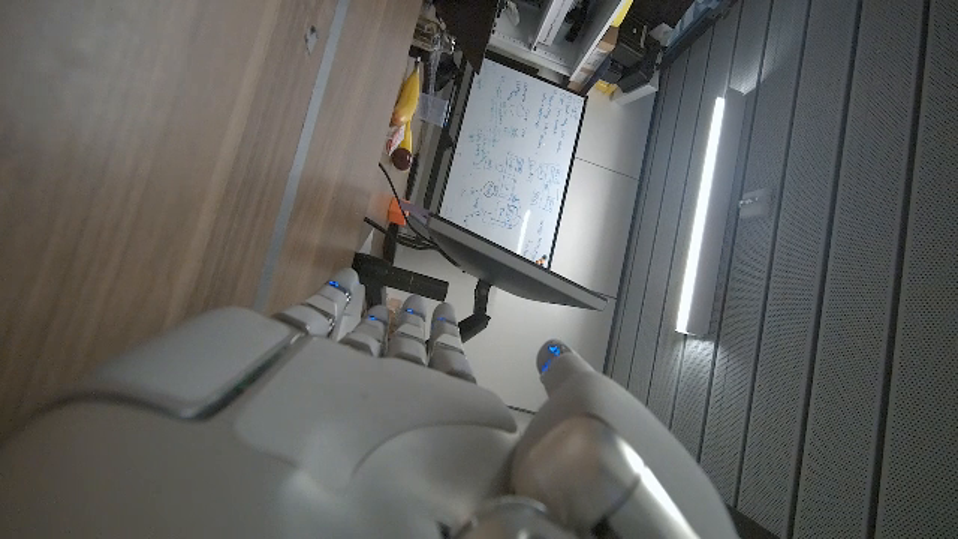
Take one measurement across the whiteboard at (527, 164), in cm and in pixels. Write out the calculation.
Real span ~ 72.7 cm
Opposite edges: (455, 146), (567, 175)
Span in the image = sqrt((567 - 455)**2 + (175 - 146)**2) = 116 px
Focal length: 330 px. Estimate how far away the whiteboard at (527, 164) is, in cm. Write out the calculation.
Depth = focal length * real span / span in the image = 330 * 72.7 / 116 = 206.8 cm
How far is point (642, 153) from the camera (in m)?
2.40
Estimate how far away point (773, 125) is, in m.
1.54
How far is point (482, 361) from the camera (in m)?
2.26
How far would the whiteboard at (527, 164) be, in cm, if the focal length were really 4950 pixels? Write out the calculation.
Depth = focal length * real span / span in the image = 4950 * 72.7 / 116 = 3102.3 cm
